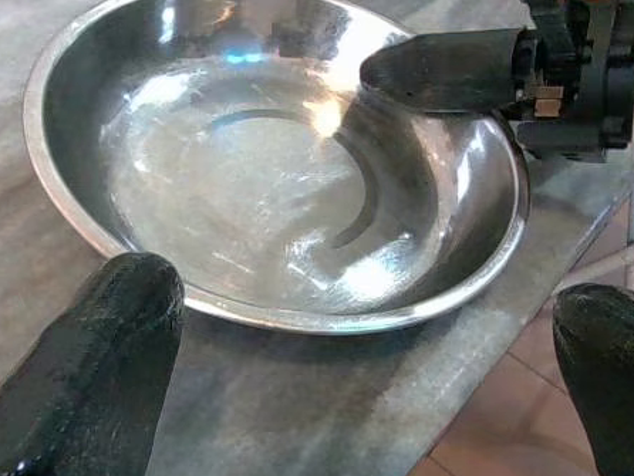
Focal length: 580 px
- Estimate how far from the lens the spot at pixel (218, 311) is.
- 142 millimetres
- How distant is the spot at pixel (218, 311) from the spot at pixel (422, 418)?
- 72 millimetres
- Distance of the spot at pixel (560, 53) from the lens?
- 196 millimetres
- I need to know which of the spot at pixel (307, 112) and the spot at pixel (142, 216) is farther from the camera.
- the spot at pixel (307, 112)
- depth of the spot at pixel (422, 418)
- 170 millimetres
